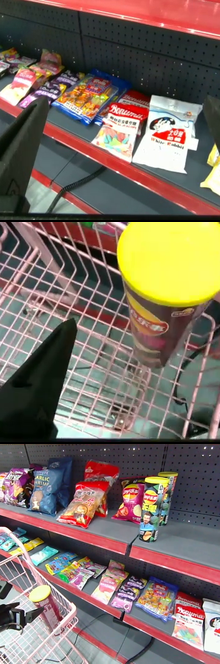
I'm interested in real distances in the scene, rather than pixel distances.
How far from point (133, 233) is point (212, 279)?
56mm

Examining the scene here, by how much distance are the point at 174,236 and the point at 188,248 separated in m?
0.012

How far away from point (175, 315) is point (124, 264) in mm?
45

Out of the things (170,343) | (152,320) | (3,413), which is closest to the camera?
(3,413)

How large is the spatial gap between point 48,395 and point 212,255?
11.8 cm

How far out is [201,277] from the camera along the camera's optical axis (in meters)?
0.109

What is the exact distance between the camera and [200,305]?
0.382 feet

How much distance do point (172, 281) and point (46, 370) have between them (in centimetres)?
8.1

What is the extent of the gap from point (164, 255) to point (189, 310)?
0.037 m

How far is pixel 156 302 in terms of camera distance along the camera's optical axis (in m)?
0.114

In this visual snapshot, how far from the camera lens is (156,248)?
0.118m

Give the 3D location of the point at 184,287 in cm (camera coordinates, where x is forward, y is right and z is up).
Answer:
(10.9, 4.3, 2.5)

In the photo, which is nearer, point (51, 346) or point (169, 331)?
point (51, 346)

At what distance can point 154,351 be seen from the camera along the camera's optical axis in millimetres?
200

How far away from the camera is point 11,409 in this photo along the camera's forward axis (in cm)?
7.6

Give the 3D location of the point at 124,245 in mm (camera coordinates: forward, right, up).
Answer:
(122, 10, 53)

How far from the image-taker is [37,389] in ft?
0.281

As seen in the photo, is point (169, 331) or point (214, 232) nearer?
point (214, 232)

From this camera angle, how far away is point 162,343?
0.176m

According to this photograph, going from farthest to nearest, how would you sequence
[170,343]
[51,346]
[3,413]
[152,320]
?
[170,343] → [152,320] → [51,346] → [3,413]

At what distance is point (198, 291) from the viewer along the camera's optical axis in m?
0.108

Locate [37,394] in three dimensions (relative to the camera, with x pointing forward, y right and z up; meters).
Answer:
(0.085, -0.029, -0.025)

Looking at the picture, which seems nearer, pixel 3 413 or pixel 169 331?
pixel 3 413
